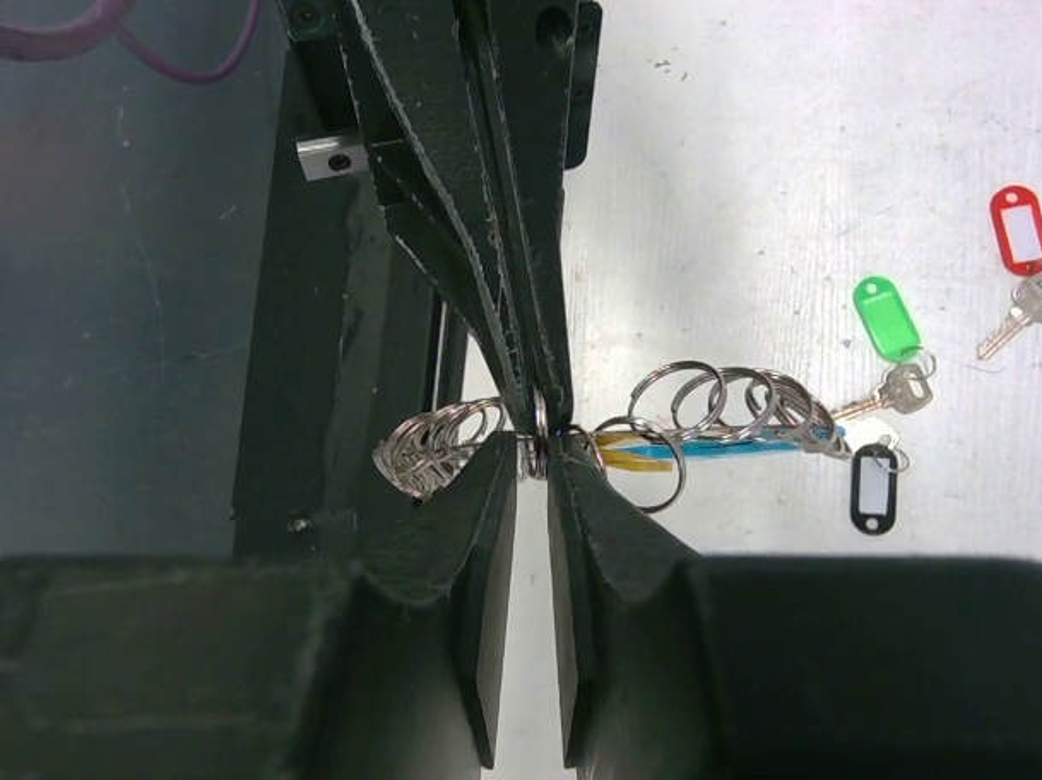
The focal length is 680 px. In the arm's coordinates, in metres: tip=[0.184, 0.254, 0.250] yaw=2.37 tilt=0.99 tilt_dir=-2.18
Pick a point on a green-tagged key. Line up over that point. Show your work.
Green-tagged key: at (888, 319)
Where the gripper would land: (530, 451)
Error right in the image ≈ 0.135 m
Error up in the image ≈ 0.067 m
Image right, in the arm's axes = (cos(yaw), sin(yaw)) = (cos(2.37), sin(2.37)) = (-0.717, 0.697)
Image up, in the arm's axes = (-sin(yaw), cos(yaw)) = (-0.697, -0.717)
Move = error right × image right + error up × image up = 0.135 × (-0.717, 0.697) + 0.067 × (-0.697, -0.717) = (-0.143, 0.046) m
Target = tip + move = (0.184, 0.254) + (-0.143, 0.046) = (0.041, 0.300) m
Distance to move = √((-0.143)² + 0.046²) = 0.150 m
Already lined up (within 0.02 m)? 0.150 ≥ 0.02, so no
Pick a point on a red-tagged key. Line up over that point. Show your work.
Red-tagged key: at (1022, 233)
Where the gripper would land: (530, 451)
Error right in the image ≈ 0.203 m
Error up in the image ≈ 0.111 m
Image right, in the arm's axes = (cos(yaw), sin(yaw)) = (cos(2.37), sin(2.37)) = (-0.717, 0.697)
Image up, in the arm's axes = (-sin(yaw), cos(yaw)) = (-0.697, -0.717)
Move = error right × image right + error up × image up = 0.203 × (-0.717, 0.697) + 0.111 × (-0.697, -0.717) = (-0.223, 0.062) m
Target = tip + move = (0.184, 0.254) + (-0.223, 0.062) = (-0.039, 0.316) m
Distance to move = √((-0.223)² + 0.062²) = 0.231 m
Already lined up (within 0.02 m)? 0.231 ≥ 0.02, so no
